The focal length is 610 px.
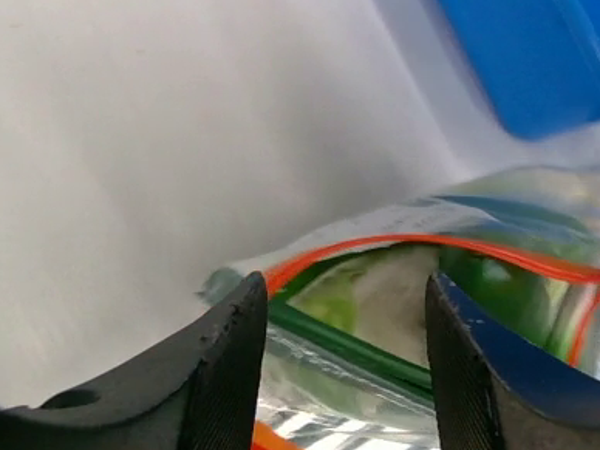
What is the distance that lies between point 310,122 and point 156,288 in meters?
0.154

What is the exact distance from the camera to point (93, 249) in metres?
0.343

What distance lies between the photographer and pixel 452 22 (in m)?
0.492

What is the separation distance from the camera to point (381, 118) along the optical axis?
447 millimetres

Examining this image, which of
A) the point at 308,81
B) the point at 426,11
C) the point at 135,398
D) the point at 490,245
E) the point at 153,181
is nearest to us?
the point at 135,398

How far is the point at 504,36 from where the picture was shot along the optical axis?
44.6 centimetres

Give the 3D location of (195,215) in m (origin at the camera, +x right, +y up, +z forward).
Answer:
(-0.062, 0.006, 0.372)

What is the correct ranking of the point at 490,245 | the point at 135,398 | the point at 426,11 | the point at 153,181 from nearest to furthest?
the point at 135,398, the point at 490,245, the point at 153,181, the point at 426,11

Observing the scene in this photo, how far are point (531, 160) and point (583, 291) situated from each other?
13.68 inches

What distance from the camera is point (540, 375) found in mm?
83

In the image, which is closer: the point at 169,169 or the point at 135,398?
the point at 135,398

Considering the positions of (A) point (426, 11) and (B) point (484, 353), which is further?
(A) point (426, 11)

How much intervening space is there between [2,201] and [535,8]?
35.9 cm

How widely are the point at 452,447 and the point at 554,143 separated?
46.9 cm

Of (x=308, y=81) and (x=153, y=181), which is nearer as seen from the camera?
(x=153, y=181)

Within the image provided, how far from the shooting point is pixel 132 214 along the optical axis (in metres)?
0.356

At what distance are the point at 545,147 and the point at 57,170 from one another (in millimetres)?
392

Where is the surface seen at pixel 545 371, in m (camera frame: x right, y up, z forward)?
(0.035, -0.021, 0.085)

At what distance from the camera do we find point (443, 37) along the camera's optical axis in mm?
493

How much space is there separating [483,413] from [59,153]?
31.3 cm

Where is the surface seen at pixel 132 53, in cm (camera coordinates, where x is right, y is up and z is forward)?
(-10.2, 10.6, 37.8)

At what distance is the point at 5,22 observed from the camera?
0.351 meters

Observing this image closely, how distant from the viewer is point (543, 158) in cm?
51.2
